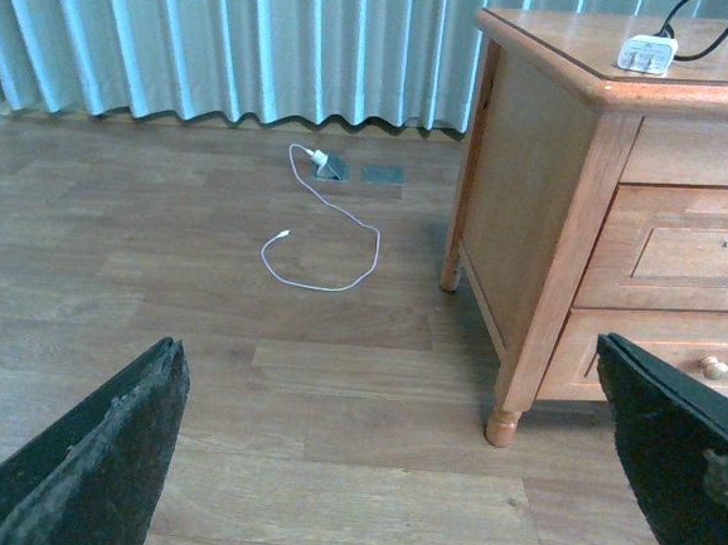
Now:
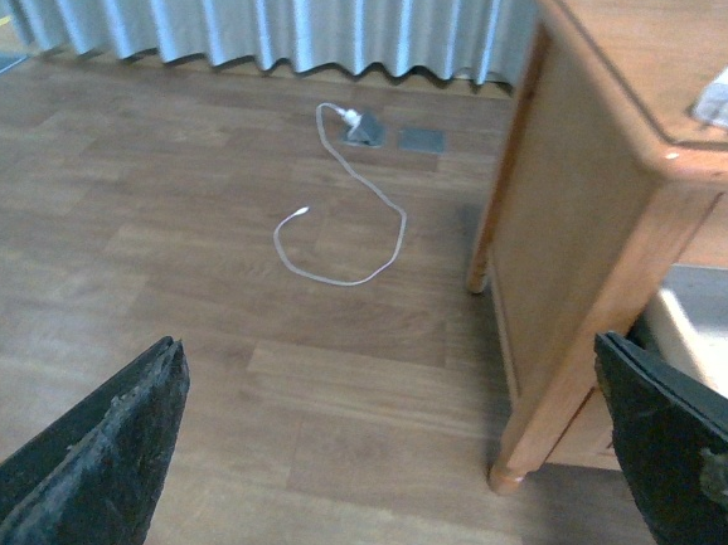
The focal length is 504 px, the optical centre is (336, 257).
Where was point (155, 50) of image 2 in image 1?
[126, 108]
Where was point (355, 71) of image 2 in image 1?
[316, 121]
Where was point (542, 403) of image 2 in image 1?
[529, 331]
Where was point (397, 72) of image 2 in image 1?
[354, 121]
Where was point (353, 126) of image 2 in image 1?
[321, 164]
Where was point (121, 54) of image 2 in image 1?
[93, 111]
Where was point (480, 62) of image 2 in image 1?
[428, 110]
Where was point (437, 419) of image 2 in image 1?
[432, 392]
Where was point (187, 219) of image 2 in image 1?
[175, 245]
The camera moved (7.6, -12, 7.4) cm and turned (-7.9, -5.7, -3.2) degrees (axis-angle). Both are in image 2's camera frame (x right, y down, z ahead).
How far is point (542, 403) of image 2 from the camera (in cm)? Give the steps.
Match in image 1: (529, 331)
Lens distortion: small
Corrected for the turn = (529, 331) rotated by (7.9, 5.7, 3.2) degrees = (583, 275)
Disparity in y = 275 − 403 = -128 px
Pixels from centre = 275 − 257 = 18 px
Depth = (focal length × move down − pixels from centre × move ahead) ÷ disparity = (504 × (-12) − 18 × 7.4) ÷ (-128) = (-6048 − 133.2) ÷ (-128) = -6181.2 ÷ (-128) = 48.3 cm
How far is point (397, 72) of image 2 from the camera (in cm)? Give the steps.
Match in image 1: (354, 121)
Lens distortion: small
Corrected for the turn = (354, 121) rotated by (7.9, 5.7, 3.2) degrees = (417, 44)
Disparity in y = 44 − 72 = -28 px
Pixels from centre = 44 − 257 = -213 px
Depth = (focal length × move down − pixels from centre × move ahead) ÷ disparity = (504 × (-12) − (-213) × 7.4) ÷ (-28) = (-6048 − (-1576.2)) ÷ (-28) = -4471.8 ÷ (-28) = 159.7 cm
